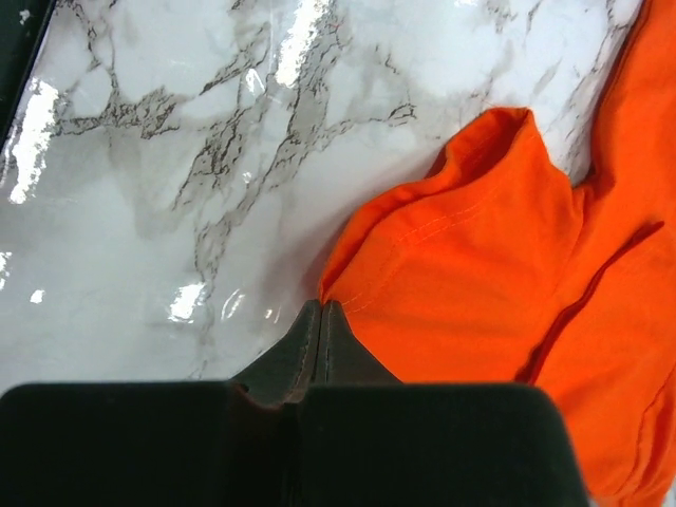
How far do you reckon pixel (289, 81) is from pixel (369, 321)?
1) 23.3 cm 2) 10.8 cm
2
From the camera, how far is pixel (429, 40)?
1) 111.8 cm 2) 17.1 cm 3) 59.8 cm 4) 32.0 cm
2
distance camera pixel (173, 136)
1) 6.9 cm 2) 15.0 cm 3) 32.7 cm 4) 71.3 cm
2
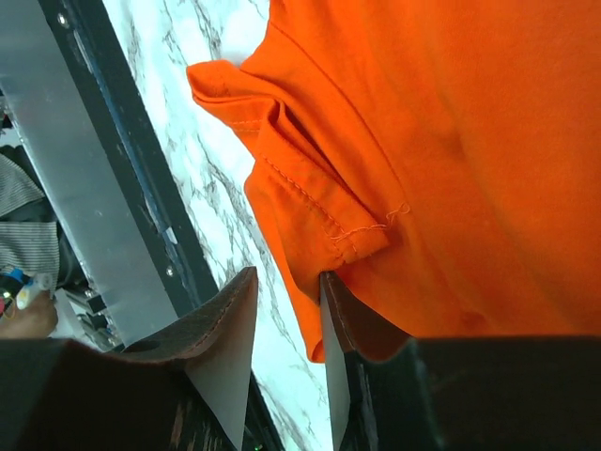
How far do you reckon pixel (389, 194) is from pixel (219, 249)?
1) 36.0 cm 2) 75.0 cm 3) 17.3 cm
3
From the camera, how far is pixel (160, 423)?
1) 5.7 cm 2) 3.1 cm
1
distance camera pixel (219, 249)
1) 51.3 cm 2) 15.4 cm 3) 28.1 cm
3
